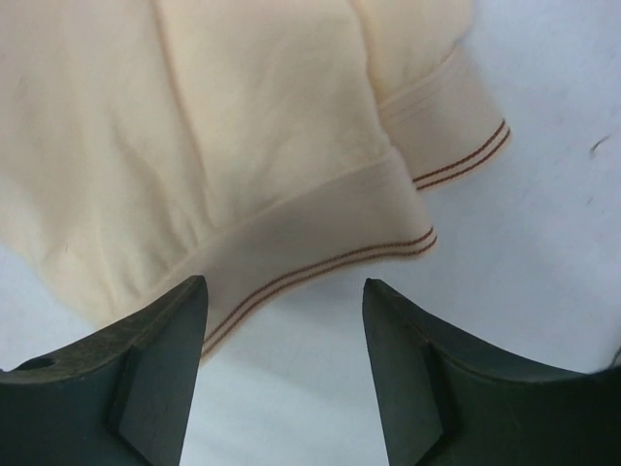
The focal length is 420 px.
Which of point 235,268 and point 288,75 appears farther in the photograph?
point 235,268

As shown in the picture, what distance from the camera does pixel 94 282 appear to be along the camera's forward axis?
0.15 metres

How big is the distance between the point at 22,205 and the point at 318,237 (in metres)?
0.11

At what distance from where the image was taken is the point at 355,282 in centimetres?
16.7

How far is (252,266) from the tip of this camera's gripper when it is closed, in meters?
0.01

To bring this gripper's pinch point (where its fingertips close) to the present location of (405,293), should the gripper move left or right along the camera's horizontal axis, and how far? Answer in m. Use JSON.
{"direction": "right", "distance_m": 0.047}

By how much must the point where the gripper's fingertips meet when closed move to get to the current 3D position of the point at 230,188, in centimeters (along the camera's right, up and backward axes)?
(-1.8, 3.3, 0.7)

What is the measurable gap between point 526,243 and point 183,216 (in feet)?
0.41

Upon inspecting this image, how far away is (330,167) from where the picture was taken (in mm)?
136

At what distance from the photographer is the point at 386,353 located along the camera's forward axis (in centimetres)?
11.3

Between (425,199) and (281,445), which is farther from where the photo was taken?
(281,445)

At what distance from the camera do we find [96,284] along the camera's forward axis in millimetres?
155

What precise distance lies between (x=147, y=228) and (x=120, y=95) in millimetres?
45

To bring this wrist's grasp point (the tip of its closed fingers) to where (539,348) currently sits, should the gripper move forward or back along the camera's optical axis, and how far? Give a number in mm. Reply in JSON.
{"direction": "forward", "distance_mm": 31}

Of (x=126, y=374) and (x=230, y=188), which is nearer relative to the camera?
(x=126, y=374)

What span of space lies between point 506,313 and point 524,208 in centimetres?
4.7

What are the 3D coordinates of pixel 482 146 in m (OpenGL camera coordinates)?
(0.056, 0.028, -0.139)

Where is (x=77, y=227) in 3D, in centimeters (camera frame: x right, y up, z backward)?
(-8.6, 0.2, -15.0)

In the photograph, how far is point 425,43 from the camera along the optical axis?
12.4cm

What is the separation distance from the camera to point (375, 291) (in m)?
0.13

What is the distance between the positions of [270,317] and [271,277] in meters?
0.03

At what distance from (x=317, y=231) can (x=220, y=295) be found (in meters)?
0.04

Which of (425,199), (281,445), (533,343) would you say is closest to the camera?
(425,199)

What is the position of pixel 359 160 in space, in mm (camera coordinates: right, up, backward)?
(15, 23, -134)

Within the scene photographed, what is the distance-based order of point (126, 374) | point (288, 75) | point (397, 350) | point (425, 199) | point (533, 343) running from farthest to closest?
point (533, 343), point (425, 199), point (288, 75), point (397, 350), point (126, 374)

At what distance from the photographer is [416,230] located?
13.8cm

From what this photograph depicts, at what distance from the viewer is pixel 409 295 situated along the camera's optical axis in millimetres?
169
